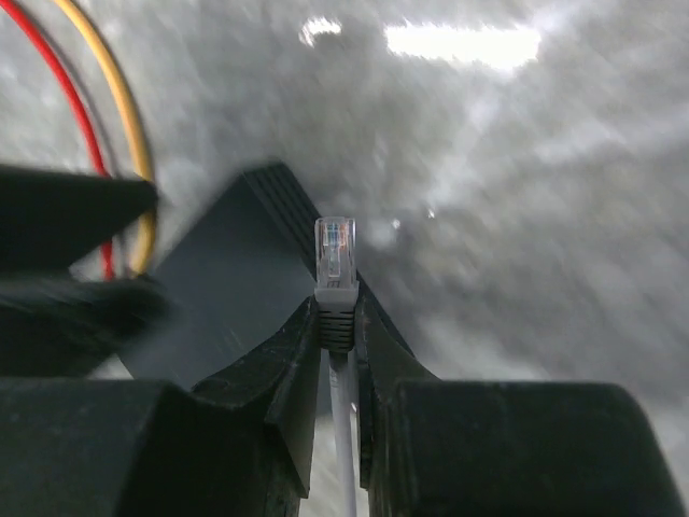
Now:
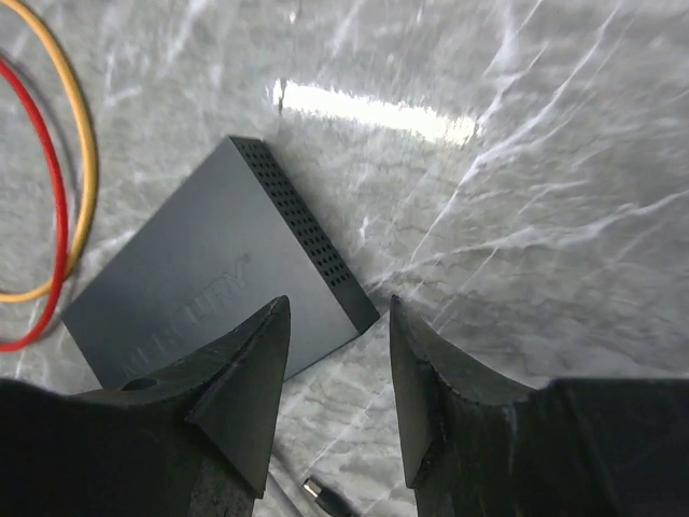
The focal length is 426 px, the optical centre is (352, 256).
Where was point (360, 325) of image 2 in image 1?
moved
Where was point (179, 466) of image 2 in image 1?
on the gripper
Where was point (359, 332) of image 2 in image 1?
moved
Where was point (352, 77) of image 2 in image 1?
out of view
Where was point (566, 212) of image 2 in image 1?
[649, 95]
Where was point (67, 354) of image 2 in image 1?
hidden
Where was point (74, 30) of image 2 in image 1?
out of view
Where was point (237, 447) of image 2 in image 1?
on the gripper
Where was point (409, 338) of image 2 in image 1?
on the gripper
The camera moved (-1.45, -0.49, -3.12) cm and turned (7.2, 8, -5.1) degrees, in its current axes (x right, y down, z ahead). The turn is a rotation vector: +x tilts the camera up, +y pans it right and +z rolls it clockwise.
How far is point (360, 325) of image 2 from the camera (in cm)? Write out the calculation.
Match in image 1: it moved, so can't triangulate
Estimated depth: about 17.1 cm
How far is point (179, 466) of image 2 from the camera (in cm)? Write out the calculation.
Match in image 1: it moves with the camera, so can't triangulate
Estimated depth: about 6.1 cm
